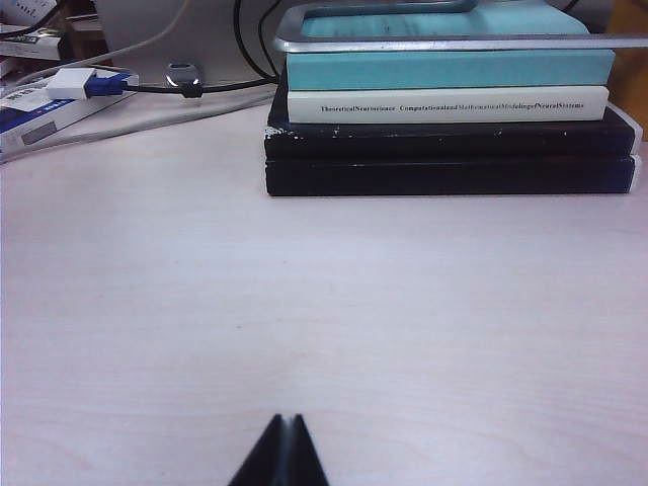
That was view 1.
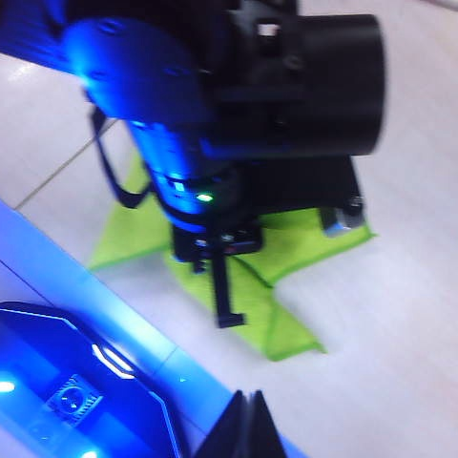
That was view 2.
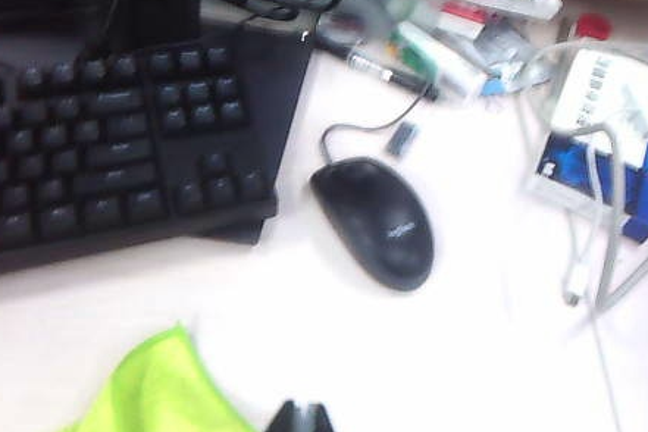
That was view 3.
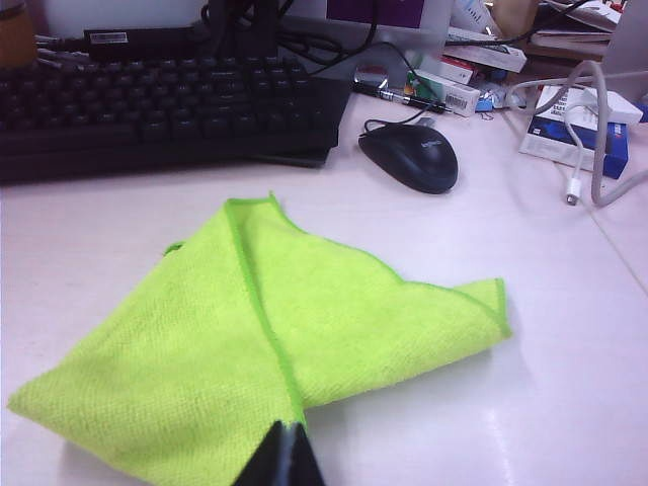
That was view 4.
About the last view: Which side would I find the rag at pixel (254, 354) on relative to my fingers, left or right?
Left, that's it.
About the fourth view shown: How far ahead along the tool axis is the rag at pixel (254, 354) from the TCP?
About 0.100 m.
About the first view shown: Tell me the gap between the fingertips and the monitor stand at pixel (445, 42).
Estimated at 0.339 m.
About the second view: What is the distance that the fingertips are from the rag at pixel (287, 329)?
roughly 0.267 m
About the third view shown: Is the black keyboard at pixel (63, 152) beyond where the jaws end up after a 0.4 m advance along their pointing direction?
no
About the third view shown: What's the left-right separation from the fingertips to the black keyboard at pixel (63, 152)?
0.181 m left, roughly.
